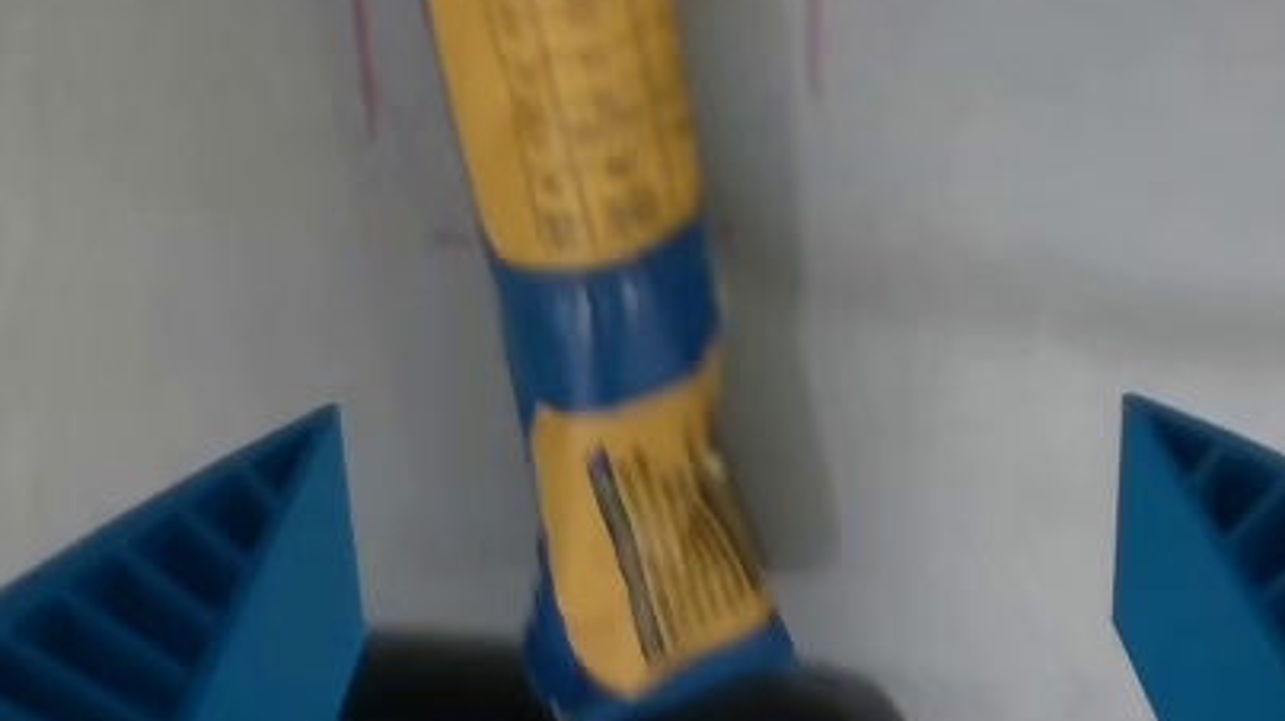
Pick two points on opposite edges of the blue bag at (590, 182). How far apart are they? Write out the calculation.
Physical span ≈ 3.1 cm
Endpoints: (475, 203), (698, 164)
Span in pixels = √((698 − 475)² + (203 − 164)²) = 226 px
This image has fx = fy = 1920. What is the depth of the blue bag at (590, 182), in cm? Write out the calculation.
Depth = focal length × physical span ÷ span in pixels = 1920 × 3.1 ÷ 226 = 26.3 cm
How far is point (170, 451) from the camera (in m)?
0.307
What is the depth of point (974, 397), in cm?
30.5
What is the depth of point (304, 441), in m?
0.142
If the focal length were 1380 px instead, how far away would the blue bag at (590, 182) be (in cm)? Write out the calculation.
Depth = focal length × physical span ÷ span in pixels = 1380 × 3.1 ÷ 226 = 18.9 cm
